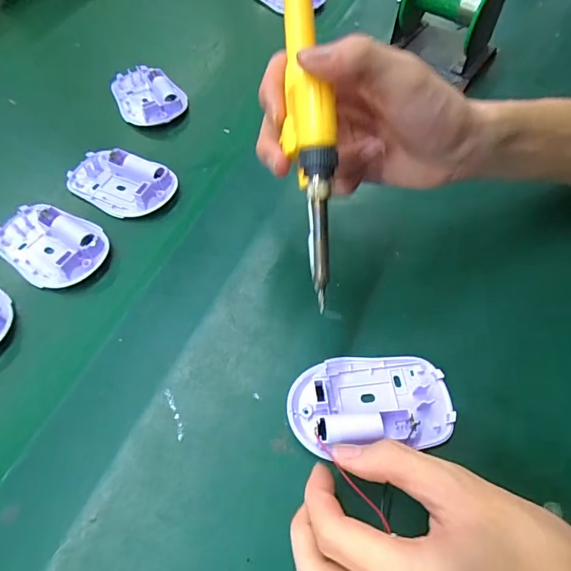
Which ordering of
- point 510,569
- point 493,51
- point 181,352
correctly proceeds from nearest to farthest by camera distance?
point 510,569 → point 181,352 → point 493,51

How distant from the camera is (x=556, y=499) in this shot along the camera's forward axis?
24.2 cm

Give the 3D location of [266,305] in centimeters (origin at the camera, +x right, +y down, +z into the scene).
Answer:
(-1.3, 1.4, 30.4)

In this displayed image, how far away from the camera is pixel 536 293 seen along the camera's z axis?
0.322 metres

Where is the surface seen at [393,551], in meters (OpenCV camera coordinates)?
(0.043, 0.106, 0.175)

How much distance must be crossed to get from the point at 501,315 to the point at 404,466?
0.515 ft

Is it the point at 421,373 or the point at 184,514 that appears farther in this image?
the point at 421,373

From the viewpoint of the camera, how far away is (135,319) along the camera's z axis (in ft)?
0.962

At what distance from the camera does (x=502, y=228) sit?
1.130 ft

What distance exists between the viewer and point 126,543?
0.749 ft

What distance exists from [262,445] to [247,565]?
0.059 m

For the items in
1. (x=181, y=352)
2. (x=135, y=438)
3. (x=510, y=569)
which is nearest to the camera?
(x=510, y=569)

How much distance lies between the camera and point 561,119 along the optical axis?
27.7 centimetres

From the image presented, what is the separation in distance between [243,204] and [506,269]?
0.212 metres

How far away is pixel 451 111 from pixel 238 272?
17.2cm

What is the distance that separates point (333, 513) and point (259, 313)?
0.455ft

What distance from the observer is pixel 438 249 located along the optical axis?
338 mm

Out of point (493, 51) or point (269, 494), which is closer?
point (269, 494)

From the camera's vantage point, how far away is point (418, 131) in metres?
0.236

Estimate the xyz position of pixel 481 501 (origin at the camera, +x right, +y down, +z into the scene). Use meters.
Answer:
(0.088, 0.097, 0.196)

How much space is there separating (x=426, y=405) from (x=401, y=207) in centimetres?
15.6

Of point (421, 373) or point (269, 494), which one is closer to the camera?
point (269, 494)

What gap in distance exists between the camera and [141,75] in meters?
0.435
